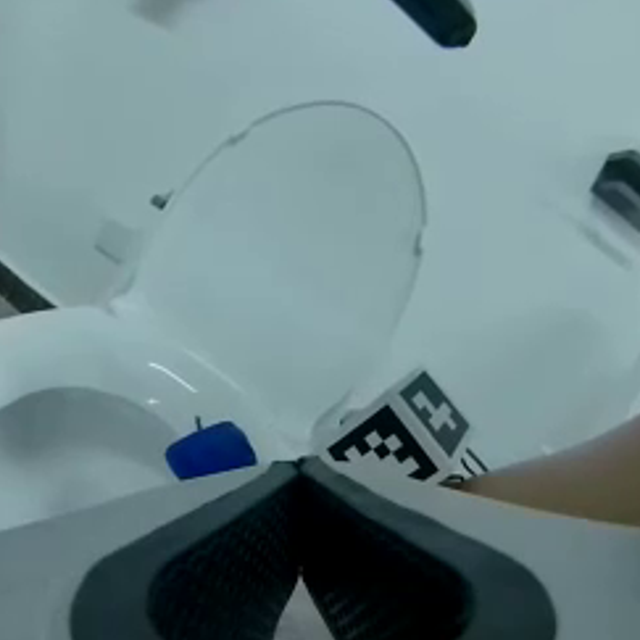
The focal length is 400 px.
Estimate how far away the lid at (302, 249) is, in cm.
54.5
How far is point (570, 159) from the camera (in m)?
0.741
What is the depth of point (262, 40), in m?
0.819
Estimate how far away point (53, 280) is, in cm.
98.4
